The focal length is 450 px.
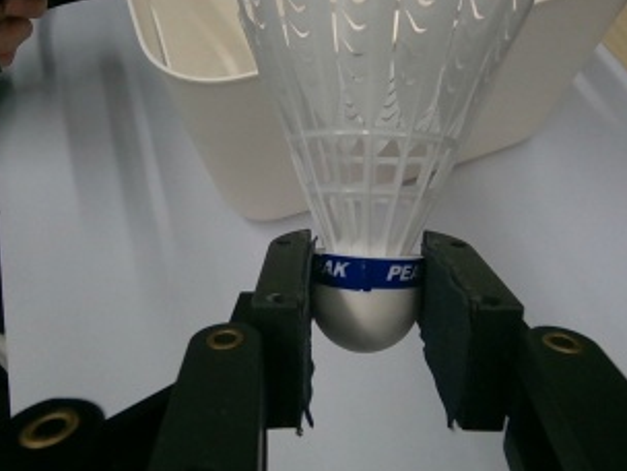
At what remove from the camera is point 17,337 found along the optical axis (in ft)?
0.951

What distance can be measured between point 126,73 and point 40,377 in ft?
0.807

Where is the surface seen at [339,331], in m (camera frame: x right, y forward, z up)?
(0.005, 0.088, -0.019)

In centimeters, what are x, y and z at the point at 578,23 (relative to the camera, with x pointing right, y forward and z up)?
(13.3, 22.0, 10.6)

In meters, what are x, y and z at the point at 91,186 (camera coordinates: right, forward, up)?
(-0.164, 0.334, 0.036)

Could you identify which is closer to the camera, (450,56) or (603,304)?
(450,56)

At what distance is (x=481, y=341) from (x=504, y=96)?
22.8 centimetres

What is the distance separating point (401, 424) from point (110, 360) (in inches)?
7.14

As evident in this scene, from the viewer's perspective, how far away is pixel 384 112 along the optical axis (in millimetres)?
68

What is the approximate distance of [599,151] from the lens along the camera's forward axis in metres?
0.335

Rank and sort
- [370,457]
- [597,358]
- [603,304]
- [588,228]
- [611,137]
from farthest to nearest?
1. [611,137]
2. [588,228]
3. [603,304]
4. [370,457]
5. [597,358]

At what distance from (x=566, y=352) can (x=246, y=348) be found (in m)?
0.047

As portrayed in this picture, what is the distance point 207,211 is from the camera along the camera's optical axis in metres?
0.323

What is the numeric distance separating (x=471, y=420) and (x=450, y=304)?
0.064 feet

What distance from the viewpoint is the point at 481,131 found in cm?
28.8

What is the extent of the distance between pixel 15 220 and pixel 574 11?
14.58 inches

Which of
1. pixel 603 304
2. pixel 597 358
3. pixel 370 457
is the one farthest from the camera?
pixel 603 304

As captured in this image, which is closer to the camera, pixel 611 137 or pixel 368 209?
pixel 368 209

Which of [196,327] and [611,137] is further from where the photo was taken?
[611,137]

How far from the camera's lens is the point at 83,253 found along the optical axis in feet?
1.026

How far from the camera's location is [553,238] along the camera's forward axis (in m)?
0.305

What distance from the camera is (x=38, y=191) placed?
1.094ft

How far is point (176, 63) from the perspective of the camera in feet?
0.942
